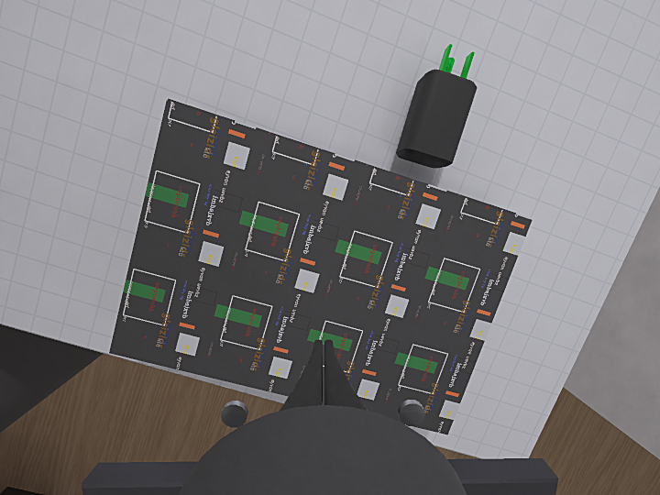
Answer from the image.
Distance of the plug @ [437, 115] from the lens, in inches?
6.7 in
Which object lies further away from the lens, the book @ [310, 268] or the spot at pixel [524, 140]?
The spot at pixel [524, 140]
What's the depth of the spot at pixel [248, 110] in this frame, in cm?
18.9 cm
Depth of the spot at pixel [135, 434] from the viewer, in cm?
102.9 cm
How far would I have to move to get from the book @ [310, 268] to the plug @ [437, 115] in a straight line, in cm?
10.5 cm
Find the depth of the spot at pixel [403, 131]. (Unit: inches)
7.4 in
